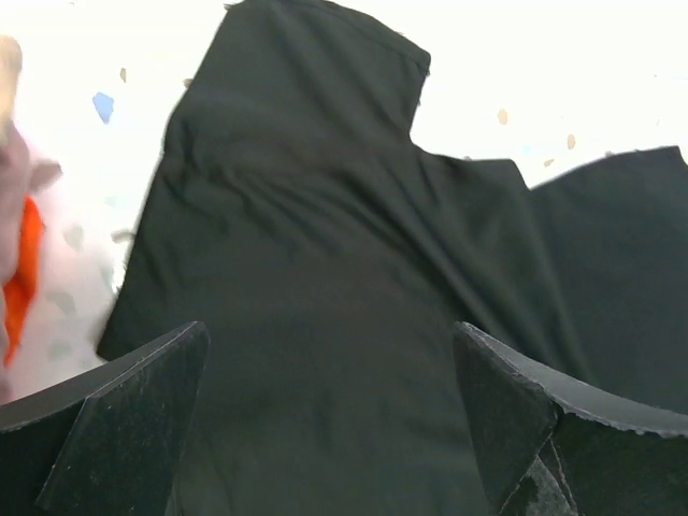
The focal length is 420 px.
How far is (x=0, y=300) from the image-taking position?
174mm

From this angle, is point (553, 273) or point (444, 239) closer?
point (444, 239)

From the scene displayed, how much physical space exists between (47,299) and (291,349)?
14.3 centimetres

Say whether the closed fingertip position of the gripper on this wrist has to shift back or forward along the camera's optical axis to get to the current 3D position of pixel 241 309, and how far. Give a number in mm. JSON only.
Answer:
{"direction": "forward", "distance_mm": 118}

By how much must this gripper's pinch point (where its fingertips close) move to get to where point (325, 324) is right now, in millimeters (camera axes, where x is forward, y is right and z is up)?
(134, -9, -18)

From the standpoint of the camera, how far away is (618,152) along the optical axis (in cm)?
37.0

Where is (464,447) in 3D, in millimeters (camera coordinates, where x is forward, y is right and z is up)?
(310, 85, -139)

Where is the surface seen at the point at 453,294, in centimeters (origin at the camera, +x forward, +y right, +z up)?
(31.2, 7.6, -2.4)

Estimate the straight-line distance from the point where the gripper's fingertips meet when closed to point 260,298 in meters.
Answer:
0.132

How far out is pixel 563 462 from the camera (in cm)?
7.4

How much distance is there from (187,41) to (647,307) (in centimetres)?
42.7

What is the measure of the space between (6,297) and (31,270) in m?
0.017

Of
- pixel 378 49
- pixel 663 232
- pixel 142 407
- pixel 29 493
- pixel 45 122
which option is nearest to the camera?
pixel 29 493

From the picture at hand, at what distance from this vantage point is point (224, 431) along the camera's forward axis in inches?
10.22

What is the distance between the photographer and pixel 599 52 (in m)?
0.370

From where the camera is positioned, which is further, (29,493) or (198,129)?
(198,129)

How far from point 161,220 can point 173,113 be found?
0.068 m

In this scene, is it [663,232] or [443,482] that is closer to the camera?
[443,482]

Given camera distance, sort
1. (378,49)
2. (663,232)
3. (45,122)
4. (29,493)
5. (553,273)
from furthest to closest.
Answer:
1. (663,232)
2. (553,273)
3. (378,49)
4. (45,122)
5. (29,493)

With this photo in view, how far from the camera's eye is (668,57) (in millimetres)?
395

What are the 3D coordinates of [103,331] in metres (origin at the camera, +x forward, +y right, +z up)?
(0.242, -0.144, -0.041)

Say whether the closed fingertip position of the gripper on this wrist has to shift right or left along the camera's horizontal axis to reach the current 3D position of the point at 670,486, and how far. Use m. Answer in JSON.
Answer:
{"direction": "right", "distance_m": 0.049}

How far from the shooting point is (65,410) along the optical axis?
0.075m

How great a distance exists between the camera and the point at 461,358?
0.137 meters

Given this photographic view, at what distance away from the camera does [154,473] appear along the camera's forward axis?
10.7 centimetres

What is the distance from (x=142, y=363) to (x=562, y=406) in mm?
94

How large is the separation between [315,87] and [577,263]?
25.6 centimetres
